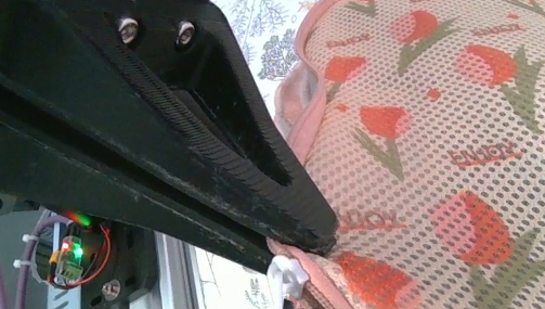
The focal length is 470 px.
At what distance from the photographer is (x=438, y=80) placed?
0.16m

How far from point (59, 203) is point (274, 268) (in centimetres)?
5.1

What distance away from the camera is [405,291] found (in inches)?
3.97

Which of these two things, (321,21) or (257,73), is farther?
(257,73)

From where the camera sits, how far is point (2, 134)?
100 millimetres

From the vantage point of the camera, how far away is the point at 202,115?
5.10 inches

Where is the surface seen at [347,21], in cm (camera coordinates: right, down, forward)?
(3.2, -5.7, 20.3)

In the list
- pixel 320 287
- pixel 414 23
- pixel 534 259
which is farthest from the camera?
pixel 414 23

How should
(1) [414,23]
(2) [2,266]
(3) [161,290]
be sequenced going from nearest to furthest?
(1) [414,23] < (3) [161,290] < (2) [2,266]

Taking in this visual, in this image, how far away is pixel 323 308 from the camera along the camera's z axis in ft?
0.30

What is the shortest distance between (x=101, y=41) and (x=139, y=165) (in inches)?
1.00

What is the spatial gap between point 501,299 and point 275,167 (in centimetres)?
6.2

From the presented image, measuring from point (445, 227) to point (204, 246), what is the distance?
0.207 feet

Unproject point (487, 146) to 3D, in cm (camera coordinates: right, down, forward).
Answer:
(6.5, -0.2, 14.0)

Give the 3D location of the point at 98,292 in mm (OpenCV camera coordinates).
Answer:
(-133, 105, 351)

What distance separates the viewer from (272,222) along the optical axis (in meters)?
0.10

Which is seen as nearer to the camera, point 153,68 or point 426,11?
point 153,68

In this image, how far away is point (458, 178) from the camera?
0.13 meters

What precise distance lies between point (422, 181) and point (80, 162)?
0.294 ft

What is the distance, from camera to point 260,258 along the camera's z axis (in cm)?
10.0

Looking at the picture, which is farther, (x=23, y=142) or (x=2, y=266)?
(x=2, y=266)

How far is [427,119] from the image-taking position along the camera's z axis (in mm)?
149

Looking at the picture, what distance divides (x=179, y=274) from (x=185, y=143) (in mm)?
261
